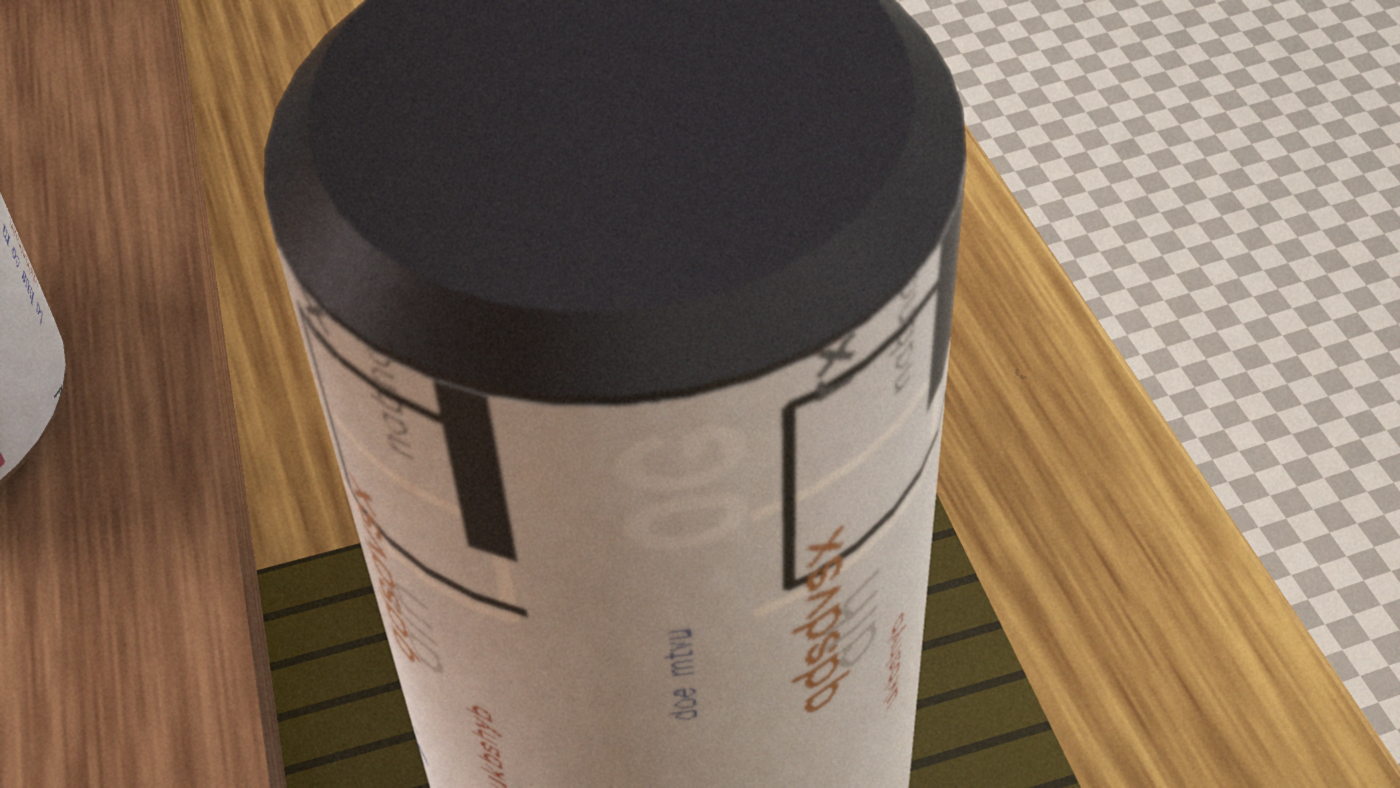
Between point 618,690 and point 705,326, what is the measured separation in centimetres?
4.1

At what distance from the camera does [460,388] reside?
0.437ft

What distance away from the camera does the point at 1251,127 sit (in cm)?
140.1

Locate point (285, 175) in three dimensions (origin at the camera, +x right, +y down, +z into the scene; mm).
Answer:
(-30, -16, 143)

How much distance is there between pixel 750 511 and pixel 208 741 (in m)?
0.127

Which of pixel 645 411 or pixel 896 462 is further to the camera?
pixel 896 462

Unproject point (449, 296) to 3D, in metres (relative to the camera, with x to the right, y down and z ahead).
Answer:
(-0.017, -0.007, 0.133)

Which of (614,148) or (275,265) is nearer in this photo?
(614,148)

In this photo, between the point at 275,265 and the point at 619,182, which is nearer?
the point at 619,182

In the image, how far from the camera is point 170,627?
258 millimetres

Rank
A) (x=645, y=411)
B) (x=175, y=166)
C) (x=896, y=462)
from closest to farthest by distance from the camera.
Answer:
(x=645, y=411), (x=896, y=462), (x=175, y=166)

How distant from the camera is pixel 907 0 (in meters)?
1.508

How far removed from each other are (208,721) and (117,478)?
0.044 meters

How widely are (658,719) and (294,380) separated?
159 mm

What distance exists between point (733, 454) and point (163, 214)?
194mm

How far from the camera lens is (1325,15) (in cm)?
147.8

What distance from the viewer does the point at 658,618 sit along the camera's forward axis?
0.151 meters

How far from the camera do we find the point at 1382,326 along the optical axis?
1275 mm

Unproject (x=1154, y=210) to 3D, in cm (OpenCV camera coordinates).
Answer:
(31.4, -12.7, 135.1)

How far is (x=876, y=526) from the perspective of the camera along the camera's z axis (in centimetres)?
15.7

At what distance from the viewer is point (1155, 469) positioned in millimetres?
289

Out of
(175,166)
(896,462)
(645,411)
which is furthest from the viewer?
(175,166)

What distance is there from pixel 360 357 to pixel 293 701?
5.57 inches
